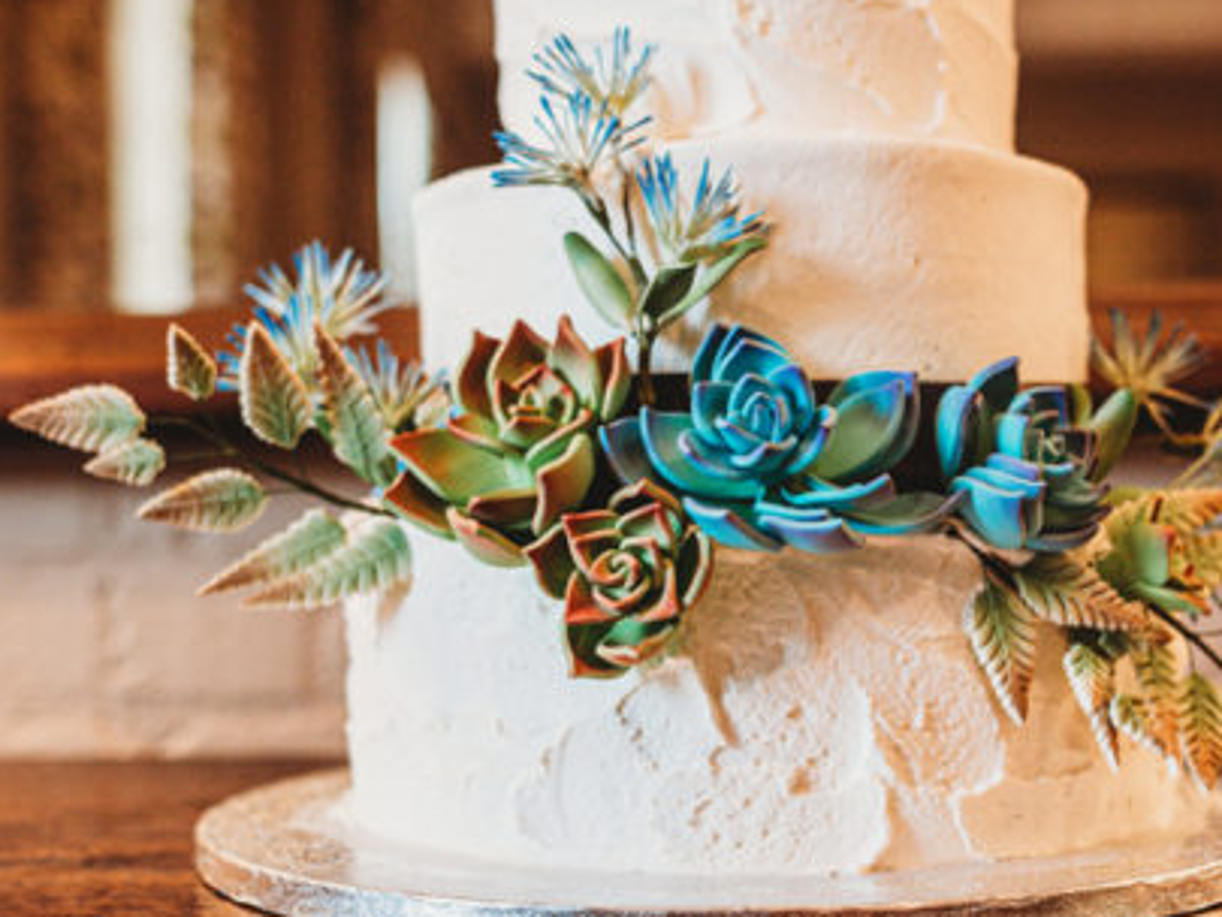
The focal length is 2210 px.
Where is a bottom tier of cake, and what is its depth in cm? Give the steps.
Pixel: (731, 731)
Endpoints: (354, 707), (1202, 785)
Size in pixels = sqrt((1202 - 354)**2 + (785 - 707)**2) = 852 px
True size ~ 24.0 cm
Distance = focal length * true size / size in pixels = 2210 * 24.0 / 852 = 62.3 cm
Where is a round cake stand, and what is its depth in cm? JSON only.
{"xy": [710, 909], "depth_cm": 57.7}
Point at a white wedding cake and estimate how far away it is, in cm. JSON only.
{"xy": [858, 269], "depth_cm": 62.9}
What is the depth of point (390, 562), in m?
0.655
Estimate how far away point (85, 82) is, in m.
0.926
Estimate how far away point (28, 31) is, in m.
0.936
